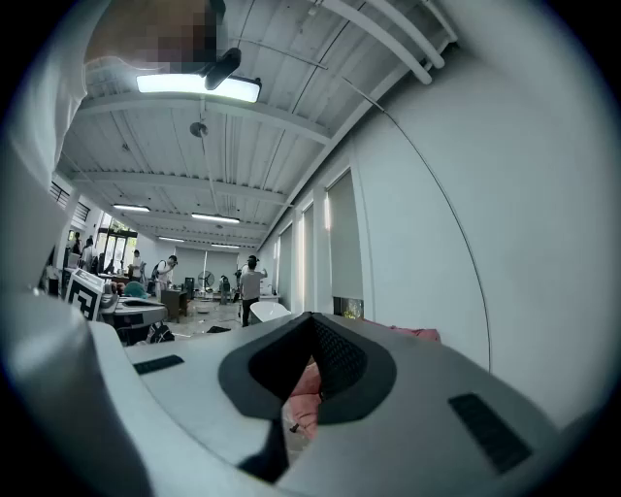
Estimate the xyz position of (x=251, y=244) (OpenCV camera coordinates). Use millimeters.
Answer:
(-2202, 34, 5015)

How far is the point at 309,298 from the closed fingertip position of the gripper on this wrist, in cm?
255.9

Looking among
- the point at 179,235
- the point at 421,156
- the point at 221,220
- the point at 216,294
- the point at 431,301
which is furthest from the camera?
the point at 216,294

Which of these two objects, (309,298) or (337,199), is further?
(309,298)

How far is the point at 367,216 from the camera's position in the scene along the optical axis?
1239 mm

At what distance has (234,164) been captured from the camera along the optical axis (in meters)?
2.13

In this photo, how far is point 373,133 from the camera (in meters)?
1.20

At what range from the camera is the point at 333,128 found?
145.9 cm

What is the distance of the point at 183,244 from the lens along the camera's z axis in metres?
4.25

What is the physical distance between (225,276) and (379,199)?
18.040 feet

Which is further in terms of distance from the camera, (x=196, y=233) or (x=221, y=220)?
(x=196, y=233)

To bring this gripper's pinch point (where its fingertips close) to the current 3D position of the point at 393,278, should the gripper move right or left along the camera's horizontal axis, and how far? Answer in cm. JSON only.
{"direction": "right", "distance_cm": 57.4}

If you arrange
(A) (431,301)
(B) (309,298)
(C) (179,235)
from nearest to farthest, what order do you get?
(A) (431,301)
(B) (309,298)
(C) (179,235)

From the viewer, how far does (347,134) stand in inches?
61.40

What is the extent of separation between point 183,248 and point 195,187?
3.61 m

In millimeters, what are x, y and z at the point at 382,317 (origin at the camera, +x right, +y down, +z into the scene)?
(520, 560, 966)

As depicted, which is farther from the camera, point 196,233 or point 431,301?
point 196,233

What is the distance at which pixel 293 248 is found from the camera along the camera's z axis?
2.98 meters

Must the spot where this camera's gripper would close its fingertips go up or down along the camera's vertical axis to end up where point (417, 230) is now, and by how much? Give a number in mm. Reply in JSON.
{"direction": "up", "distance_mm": 133}

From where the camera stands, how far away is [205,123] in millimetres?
1293

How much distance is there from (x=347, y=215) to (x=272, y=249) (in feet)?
11.54

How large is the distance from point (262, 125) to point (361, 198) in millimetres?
1523

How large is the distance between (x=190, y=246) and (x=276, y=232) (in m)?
3.24

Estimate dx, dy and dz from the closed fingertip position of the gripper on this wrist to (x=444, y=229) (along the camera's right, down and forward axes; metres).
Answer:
(0.746, -0.129, 0.550)

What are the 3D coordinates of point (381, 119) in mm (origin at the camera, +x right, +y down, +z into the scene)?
(661, -1190, 1085)

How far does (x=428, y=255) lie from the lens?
738mm

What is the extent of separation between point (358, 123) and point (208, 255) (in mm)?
5812
